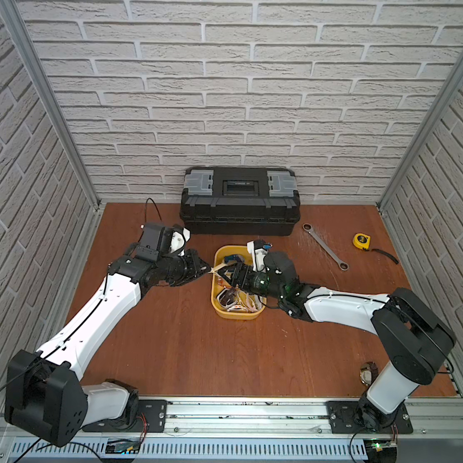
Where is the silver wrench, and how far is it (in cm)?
(307, 227), 114.7 cm
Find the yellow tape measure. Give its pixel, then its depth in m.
(362, 240), 1.088 m
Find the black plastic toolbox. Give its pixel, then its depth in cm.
(227, 200), 99.6 cm
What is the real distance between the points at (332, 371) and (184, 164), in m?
0.838
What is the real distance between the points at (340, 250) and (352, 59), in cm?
60.5
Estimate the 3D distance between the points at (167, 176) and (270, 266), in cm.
65.7
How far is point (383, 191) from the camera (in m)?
1.230
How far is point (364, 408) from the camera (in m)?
0.669
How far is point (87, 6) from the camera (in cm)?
74.9
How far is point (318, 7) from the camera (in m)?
0.751
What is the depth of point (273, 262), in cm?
70.3
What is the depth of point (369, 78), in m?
0.889
